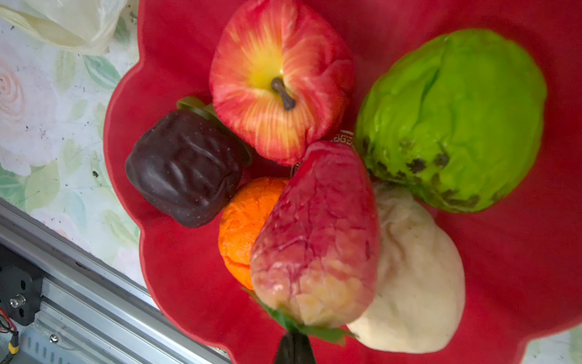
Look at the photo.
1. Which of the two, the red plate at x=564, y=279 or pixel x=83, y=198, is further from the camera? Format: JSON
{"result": "pixel x=83, y=198"}
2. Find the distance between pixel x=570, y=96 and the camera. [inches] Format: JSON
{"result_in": 4.2}
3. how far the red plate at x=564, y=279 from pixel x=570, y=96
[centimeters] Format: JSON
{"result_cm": 7.5}
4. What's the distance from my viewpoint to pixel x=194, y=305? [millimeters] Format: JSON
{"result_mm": 163}
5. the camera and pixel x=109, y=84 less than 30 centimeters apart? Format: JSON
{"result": true}
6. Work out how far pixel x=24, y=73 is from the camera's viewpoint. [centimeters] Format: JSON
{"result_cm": 21.7}
